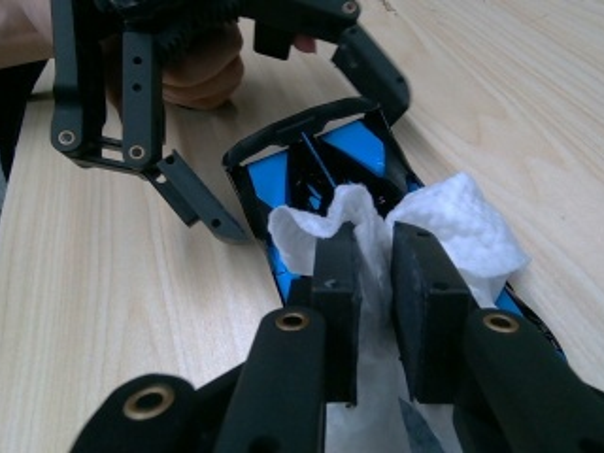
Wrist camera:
Operator: What's the z-distance of the spot at pixel 587,184 from the camera in cm? A rough figure will do. Spell it out.
Robot: sixteen centimetres
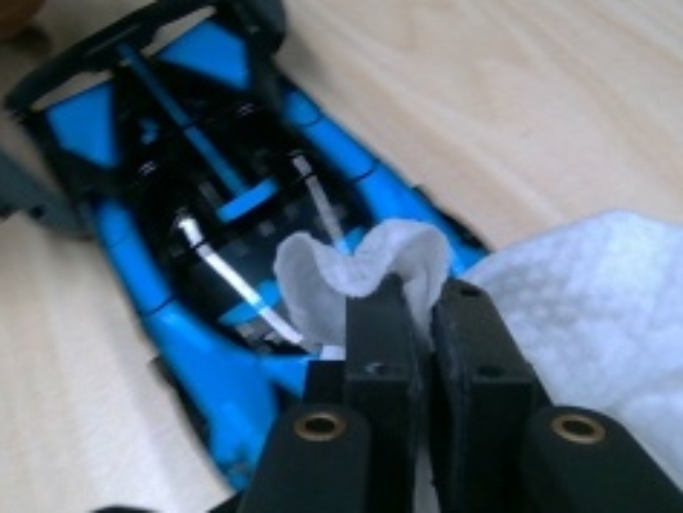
Operator: What's the z-distance of the crumpled white wipe seen at 658,309 from the camera in cm? A rough figure will do. Spell it out.
Robot: eleven centimetres
